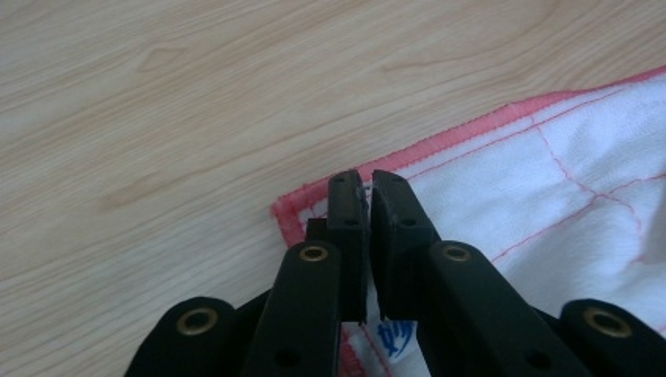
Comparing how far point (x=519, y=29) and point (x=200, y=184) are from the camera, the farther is point (x=519, y=29).
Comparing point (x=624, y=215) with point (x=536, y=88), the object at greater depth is point (x=536, y=88).
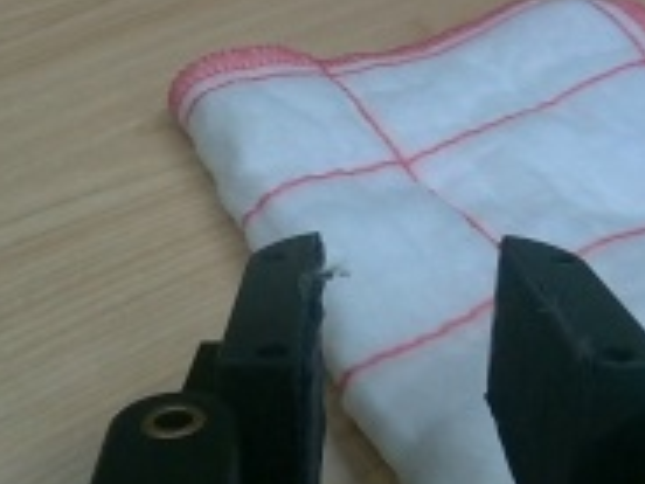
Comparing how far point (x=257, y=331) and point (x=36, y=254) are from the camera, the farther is point (x=36, y=254).
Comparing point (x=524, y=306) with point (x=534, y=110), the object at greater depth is point (x=534, y=110).
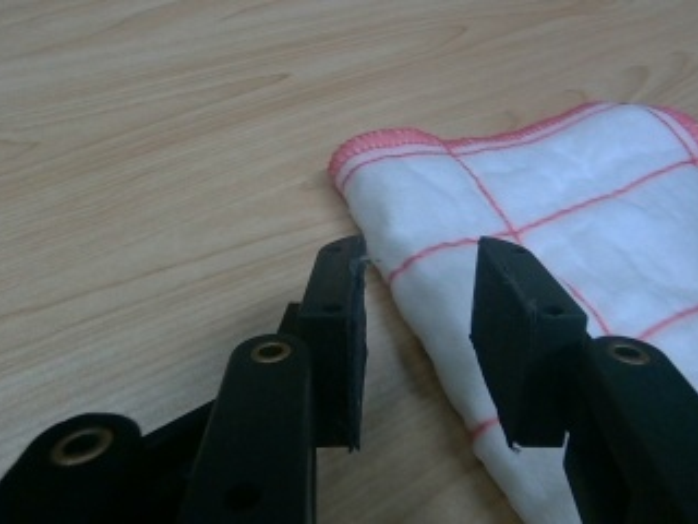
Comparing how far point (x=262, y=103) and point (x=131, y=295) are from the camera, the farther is point (x=262, y=103).
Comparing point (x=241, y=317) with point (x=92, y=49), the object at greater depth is point (x=92, y=49).
